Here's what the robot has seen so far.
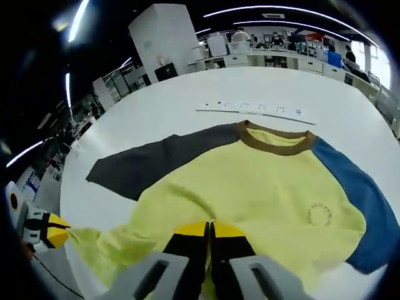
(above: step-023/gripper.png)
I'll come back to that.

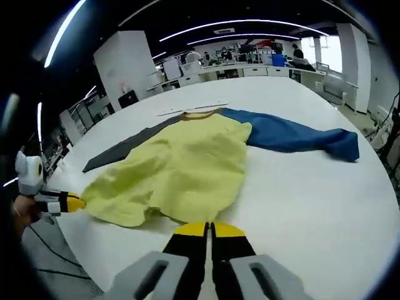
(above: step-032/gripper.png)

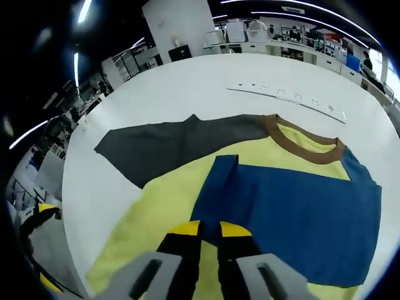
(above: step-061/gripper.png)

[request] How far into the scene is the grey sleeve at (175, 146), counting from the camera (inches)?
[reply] 7.8 inches
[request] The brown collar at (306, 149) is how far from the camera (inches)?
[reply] 5.5 inches
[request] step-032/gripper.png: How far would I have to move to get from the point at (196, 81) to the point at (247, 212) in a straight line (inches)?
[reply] 90.6 inches
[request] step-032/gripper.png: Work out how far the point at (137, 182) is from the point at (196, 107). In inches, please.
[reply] 14.6 inches
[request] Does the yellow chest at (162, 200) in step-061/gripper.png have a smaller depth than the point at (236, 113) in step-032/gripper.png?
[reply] yep
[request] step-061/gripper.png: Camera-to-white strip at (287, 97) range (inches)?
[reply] 8.7 inches
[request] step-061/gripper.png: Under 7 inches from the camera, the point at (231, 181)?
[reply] yep
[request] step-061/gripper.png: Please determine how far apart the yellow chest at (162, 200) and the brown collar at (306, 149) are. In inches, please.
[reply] 7.6 inches
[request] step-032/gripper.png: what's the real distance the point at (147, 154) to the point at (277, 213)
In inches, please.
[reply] 11.1 inches
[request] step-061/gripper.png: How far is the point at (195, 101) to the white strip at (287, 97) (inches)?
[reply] 8.2 inches
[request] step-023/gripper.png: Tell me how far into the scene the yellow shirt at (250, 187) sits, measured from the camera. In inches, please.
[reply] 5.9 inches
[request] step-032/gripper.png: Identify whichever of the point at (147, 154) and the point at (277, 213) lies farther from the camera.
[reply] the point at (147, 154)
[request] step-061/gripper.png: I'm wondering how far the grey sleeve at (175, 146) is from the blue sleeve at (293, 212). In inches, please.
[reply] 7.1 inches
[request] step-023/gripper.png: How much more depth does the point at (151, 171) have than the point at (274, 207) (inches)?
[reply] 3.6 inches
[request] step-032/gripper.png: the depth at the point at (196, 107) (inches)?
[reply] 18.5 inches
